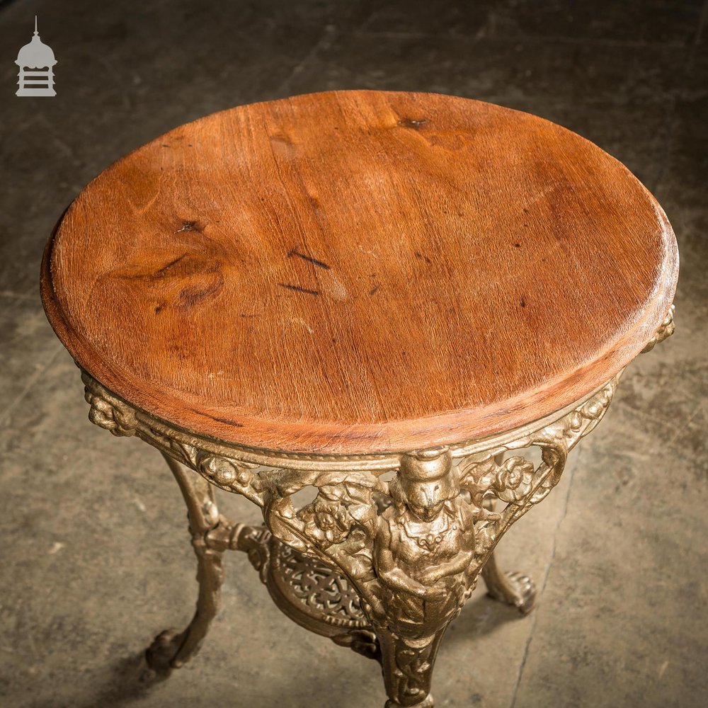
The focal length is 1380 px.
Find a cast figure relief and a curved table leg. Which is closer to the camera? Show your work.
Cast figure relief: pixel (424, 546), depth ≈ 130.8 cm
Curved table leg: pixel (207, 573), depth ≈ 168.5 cm
Compare the depths: 130.8 < 168.5
Closer to the camera: cast figure relief
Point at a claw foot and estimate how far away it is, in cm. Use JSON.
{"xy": [515, 592], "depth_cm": 179.0}
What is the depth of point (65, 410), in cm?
214.2
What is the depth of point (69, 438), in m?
2.088
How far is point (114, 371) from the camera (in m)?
1.290
